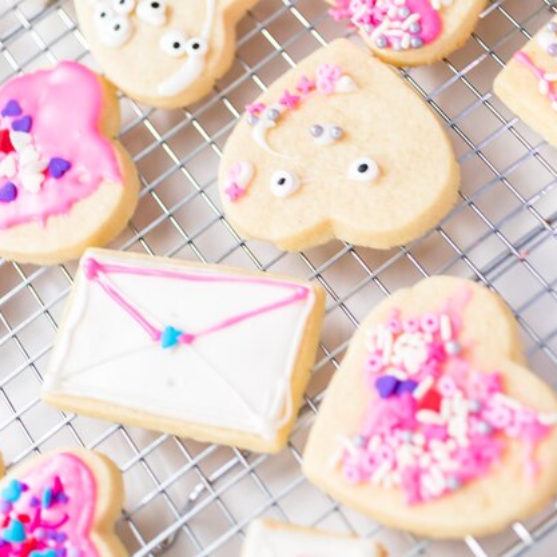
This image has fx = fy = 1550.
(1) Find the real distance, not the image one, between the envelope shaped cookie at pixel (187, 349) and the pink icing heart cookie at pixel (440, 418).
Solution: 3.3 inches
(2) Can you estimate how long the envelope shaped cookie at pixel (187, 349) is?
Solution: 3.1 inches
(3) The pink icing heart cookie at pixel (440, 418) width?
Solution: 2.9 inches
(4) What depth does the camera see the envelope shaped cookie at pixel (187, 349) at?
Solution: 18.8 inches
